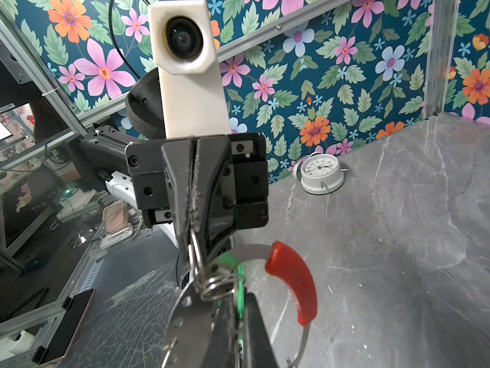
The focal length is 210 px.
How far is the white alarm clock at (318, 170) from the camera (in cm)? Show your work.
Physical size ≈ 12.5 cm
Edge pixels: (308, 155), (332, 191)
Size in pixels = √((332 − 308)² + (191 − 155)²) = 43 px
Distance from the camera = focal length × physical size / size in pixels = 210 × 12.5 / 43 = 61.0 cm
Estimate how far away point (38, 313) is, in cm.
62.0
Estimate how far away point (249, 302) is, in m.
0.082
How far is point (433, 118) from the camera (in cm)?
65.2
